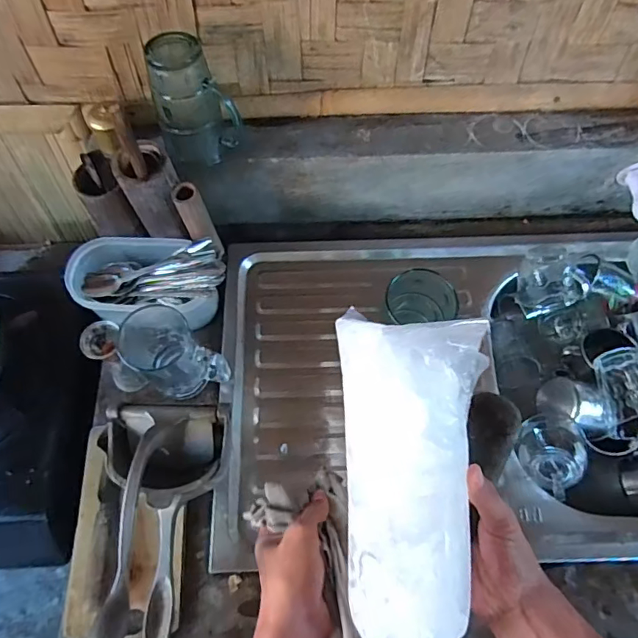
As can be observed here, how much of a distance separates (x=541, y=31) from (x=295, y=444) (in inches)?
21.57

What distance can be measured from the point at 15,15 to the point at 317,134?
0.342 metres

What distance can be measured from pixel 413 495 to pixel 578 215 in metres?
0.538

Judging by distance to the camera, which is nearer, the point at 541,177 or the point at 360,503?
the point at 360,503

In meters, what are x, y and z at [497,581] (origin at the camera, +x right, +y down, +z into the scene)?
(0.138, 0.203, 0.384)

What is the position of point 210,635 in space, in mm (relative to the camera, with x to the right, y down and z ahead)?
(-108, 317, 494)

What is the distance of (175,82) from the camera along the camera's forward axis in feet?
1.693

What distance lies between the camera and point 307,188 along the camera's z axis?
643 mm

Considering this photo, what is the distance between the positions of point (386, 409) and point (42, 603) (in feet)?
1.762

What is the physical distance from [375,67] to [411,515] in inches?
19.74

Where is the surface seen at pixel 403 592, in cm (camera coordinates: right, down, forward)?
(5.7, 18.4, 33.4)

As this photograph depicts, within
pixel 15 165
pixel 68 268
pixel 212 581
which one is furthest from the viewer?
pixel 15 165

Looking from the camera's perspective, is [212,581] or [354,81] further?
[354,81]

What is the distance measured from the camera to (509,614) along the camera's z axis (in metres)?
0.379

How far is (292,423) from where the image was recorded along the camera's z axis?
1.925ft

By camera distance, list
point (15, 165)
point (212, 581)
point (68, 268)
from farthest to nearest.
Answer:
point (15, 165)
point (68, 268)
point (212, 581)

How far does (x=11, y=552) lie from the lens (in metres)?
0.591

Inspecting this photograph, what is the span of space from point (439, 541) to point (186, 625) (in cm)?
30.6

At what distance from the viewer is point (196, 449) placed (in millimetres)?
495

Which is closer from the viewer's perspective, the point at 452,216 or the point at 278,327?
the point at 278,327

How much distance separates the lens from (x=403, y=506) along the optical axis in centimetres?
34.4

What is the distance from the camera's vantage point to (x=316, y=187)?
0.642m

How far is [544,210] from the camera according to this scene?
2.285 ft
